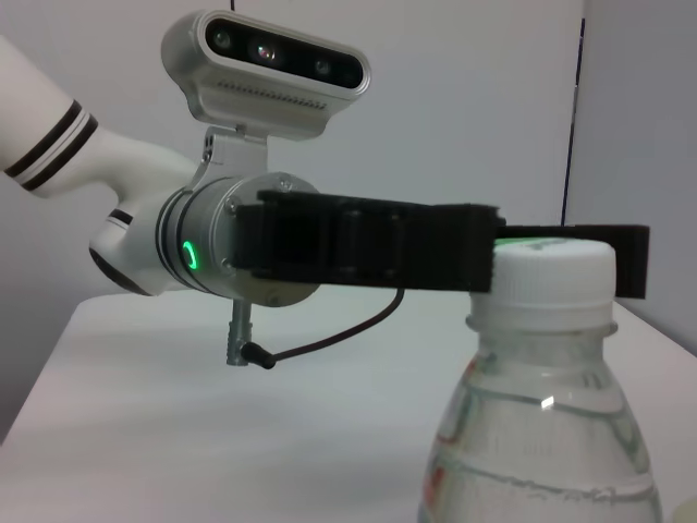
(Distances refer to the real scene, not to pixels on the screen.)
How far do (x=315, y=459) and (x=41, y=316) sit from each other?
45.1 centimetres

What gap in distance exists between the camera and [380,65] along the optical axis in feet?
2.432

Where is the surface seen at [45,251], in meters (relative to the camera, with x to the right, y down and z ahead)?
(-0.345, -0.013, 0.740)

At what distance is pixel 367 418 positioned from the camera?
0.515 meters

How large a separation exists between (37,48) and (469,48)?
46.0cm

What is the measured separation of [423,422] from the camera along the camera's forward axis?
51.0 cm

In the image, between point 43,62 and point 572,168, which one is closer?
point 43,62

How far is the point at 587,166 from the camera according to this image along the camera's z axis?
2.548 ft

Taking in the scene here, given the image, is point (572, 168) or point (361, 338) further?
point (572, 168)

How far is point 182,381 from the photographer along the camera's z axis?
1.872 ft

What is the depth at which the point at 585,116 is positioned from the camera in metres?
0.774

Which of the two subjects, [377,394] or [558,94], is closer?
[377,394]

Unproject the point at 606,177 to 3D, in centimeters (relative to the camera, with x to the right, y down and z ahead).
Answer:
(28.0, -9.7, 74.5)

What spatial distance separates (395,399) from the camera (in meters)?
0.543

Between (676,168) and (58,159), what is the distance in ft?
1.782

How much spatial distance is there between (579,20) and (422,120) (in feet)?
0.701

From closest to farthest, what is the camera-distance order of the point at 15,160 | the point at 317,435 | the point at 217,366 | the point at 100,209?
the point at 15,160
the point at 317,435
the point at 217,366
the point at 100,209

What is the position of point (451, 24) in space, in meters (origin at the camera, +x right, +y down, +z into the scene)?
(0.107, -0.266, 0.741)

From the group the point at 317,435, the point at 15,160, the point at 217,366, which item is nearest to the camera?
the point at 15,160

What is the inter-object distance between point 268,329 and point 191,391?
13.4cm

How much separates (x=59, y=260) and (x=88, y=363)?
0.193m

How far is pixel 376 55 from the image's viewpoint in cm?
73.6

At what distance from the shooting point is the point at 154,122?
2.353 ft
